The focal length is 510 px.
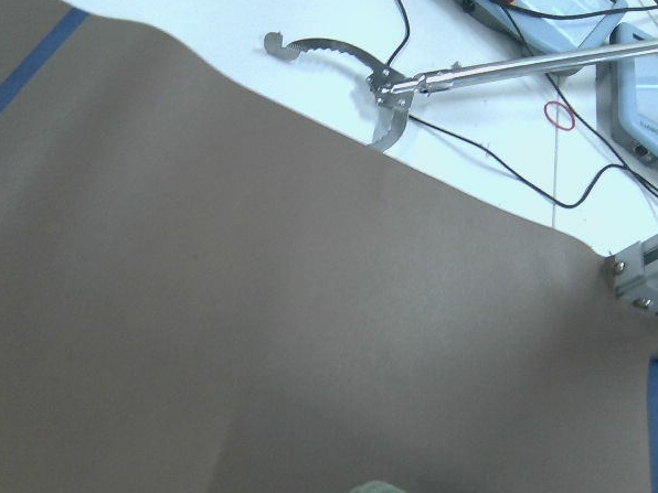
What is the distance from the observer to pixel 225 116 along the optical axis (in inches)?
11.34

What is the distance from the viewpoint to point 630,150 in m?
0.594

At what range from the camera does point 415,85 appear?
1.571ft

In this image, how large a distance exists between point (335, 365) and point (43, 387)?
0.124 m

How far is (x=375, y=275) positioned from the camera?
27.6cm

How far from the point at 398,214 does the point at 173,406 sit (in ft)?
0.527

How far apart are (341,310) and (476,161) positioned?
301 mm

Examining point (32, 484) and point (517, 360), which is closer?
point (32, 484)

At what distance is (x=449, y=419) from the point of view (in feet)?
0.831

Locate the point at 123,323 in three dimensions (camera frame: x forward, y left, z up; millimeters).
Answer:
(222, 90, -34)

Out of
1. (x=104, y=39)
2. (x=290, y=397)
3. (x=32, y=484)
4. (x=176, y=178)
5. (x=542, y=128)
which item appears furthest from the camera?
(x=542, y=128)

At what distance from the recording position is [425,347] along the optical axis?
0.266 meters

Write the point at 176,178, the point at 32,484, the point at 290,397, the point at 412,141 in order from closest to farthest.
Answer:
the point at 32,484 < the point at 290,397 < the point at 176,178 < the point at 412,141

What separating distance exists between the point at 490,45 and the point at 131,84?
435mm

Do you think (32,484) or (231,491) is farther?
(231,491)

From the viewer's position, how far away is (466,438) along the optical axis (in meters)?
0.251

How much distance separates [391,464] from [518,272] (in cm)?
14.3

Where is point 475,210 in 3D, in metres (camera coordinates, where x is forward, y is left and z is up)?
(0.321, -0.091, 0.023)

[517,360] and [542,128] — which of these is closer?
[517,360]

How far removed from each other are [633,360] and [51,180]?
1.106 ft

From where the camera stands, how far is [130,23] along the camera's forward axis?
29.3 cm

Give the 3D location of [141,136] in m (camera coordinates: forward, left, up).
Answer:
(0.264, 0.096, 0.057)

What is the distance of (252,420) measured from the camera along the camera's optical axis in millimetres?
222
